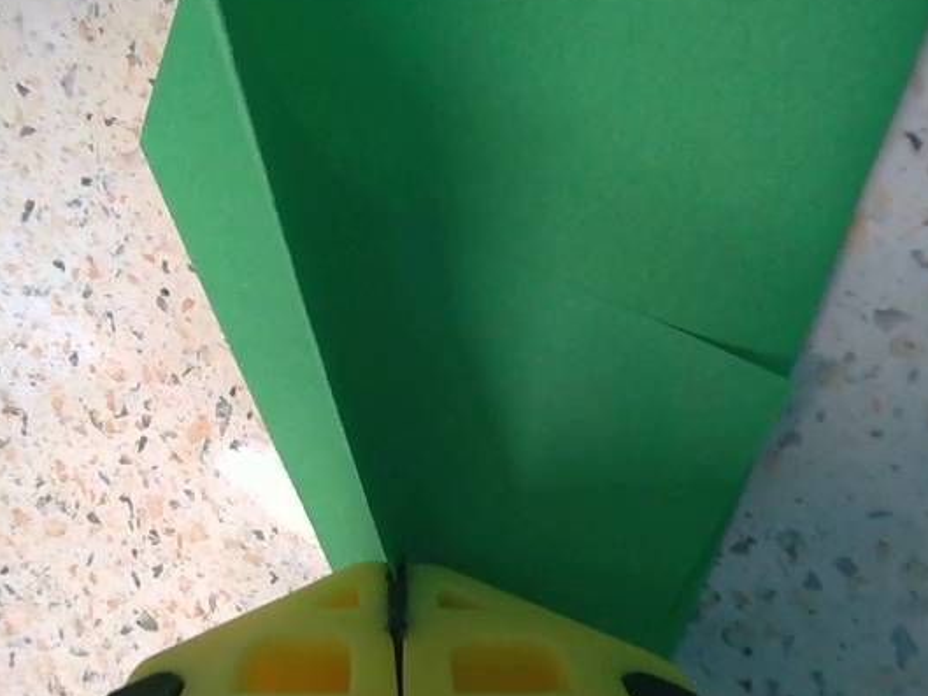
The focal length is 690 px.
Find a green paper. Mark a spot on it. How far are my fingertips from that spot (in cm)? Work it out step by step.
Where the fingertips would meet: at (400, 600), depth ≈ 9.3 cm
Green paper: at (511, 181), depth ≈ 8.8 cm
Forward = object depth - fingertip depth = 8.8 - 9.3 = -0.5 cm
Right of the fingertips ≈ 1.4 cm
Down from the fingertips ≈ -5.6 cm
Total distance = √(forward² + right² + down²) = √((-0.5)² + 1.4² + (-5.6)²) = 5.8 cm
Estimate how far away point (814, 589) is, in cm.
7.9
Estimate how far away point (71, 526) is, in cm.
12.5
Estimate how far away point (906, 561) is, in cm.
7.5
